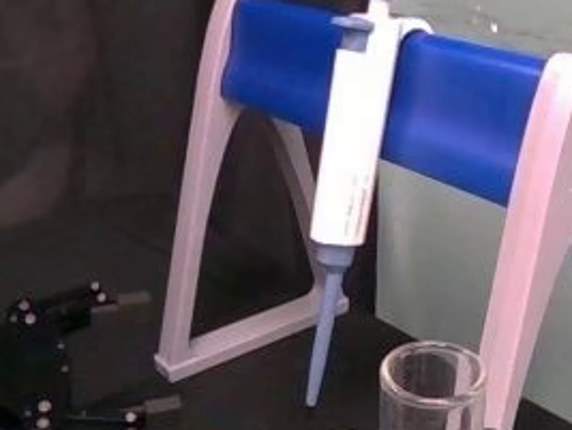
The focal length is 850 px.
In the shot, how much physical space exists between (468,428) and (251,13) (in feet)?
1.466

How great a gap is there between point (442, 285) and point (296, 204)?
0.452m

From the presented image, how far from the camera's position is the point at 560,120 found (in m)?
0.351

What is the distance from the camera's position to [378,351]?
65.3 cm

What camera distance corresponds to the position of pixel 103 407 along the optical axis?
1.987 ft

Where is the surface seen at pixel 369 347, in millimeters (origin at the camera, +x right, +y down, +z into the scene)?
(66, 104, 660)

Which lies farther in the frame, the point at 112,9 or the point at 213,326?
the point at 112,9

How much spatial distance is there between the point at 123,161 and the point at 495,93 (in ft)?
2.068

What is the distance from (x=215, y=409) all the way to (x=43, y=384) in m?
0.178

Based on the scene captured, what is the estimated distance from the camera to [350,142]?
1.423 feet

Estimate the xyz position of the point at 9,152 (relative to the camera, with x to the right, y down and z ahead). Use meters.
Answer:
(-0.279, -0.064, 0.880)

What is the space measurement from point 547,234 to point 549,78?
0.069m

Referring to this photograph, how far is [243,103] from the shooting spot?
0.588m

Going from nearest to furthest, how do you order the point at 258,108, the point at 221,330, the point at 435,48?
the point at 435,48
the point at 258,108
the point at 221,330

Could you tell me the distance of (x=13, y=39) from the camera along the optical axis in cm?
84.0

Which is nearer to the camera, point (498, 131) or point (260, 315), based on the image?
point (498, 131)

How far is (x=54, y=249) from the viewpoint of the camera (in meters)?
0.837

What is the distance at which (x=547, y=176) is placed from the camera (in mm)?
357

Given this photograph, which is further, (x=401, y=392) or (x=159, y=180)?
(x=159, y=180)

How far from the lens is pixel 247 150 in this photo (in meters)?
1.006

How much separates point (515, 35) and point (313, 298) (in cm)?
37.0

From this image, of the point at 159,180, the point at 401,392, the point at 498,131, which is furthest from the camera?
the point at 159,180

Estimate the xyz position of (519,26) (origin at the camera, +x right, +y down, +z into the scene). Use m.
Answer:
(0.243, -0.197, 0.856)
